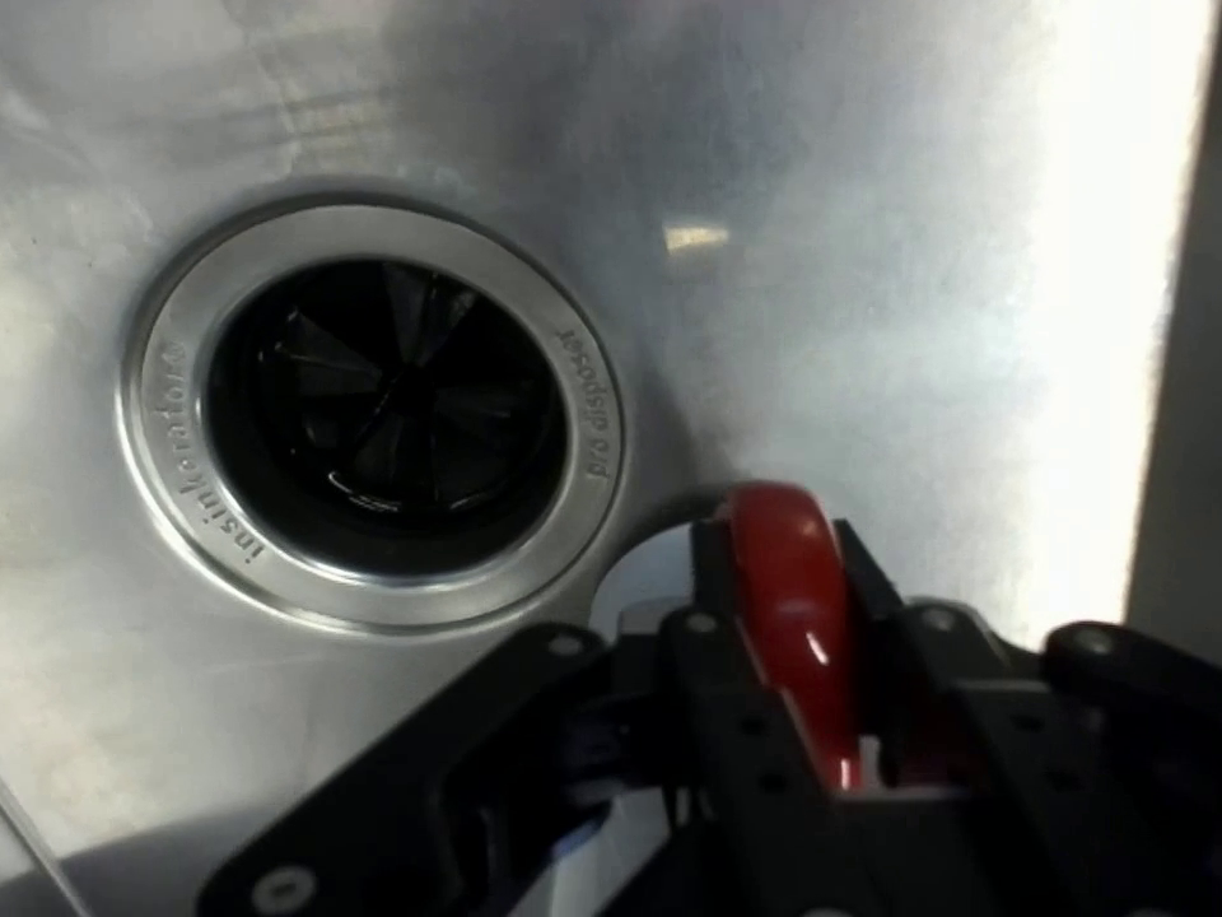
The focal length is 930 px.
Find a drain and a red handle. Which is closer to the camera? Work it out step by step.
Drain: at (372, 399), depth ≈ 24.8 cm
Red handle: at (789, 568), depth ≈ 13.9 cm
Depths: 13.9 < 24.8
Answer: red handle
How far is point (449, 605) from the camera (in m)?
0.25
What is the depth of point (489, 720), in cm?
10.4
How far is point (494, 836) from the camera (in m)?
0.10
